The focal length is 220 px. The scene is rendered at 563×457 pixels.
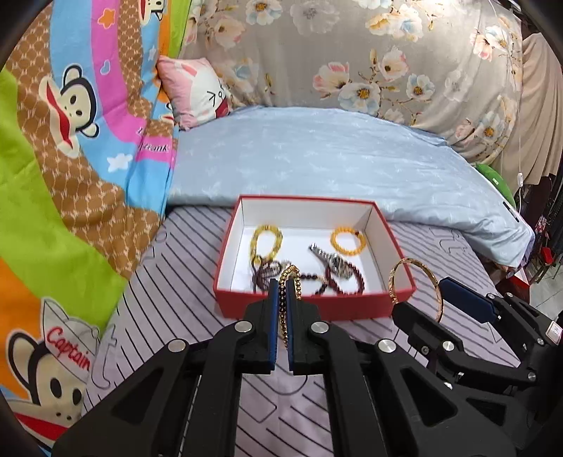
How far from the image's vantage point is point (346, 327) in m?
0.24

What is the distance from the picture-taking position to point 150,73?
0.51 m

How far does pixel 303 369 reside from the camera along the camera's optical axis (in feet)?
0.21

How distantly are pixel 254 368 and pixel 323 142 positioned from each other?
27.16 inches

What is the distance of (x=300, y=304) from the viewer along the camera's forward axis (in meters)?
0.10

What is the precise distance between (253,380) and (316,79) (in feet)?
3.72

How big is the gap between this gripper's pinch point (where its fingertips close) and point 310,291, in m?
0.17

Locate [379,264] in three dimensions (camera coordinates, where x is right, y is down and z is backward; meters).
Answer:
(0.154, 0.056, -0.315)

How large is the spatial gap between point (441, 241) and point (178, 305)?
0.49 metres

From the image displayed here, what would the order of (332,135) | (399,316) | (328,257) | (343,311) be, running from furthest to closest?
(332,135)
(328,257)
(343,311)
(399,316)

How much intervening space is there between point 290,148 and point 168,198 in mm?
355

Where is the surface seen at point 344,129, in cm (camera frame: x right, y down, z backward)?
(26.1, -41.4, -81.3)

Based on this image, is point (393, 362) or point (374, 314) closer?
point (393, 362)

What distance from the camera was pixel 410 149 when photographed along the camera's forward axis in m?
0.75

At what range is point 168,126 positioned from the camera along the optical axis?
1.808 feet

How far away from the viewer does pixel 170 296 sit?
0.26m

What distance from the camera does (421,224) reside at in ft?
1.34

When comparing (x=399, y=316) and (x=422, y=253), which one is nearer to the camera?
(x=399, y=316)

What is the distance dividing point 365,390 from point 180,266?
1.022 ft

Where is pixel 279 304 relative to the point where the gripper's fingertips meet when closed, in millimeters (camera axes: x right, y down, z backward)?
(-1, 4, 26)

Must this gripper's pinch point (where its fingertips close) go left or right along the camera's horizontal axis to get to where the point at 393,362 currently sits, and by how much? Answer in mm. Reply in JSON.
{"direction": "right", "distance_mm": 38}

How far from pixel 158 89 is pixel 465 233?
3.553 ft

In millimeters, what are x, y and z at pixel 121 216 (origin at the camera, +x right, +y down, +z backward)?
(-306, -23, -331)

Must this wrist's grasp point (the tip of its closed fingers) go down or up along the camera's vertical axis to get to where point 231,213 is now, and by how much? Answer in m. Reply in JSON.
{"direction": "up", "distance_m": 0.064}

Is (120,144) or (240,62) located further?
(240,62)

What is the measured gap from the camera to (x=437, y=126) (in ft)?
2.85

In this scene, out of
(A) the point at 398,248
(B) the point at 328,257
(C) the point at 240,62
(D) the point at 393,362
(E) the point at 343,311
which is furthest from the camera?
(C) the point at 240,62
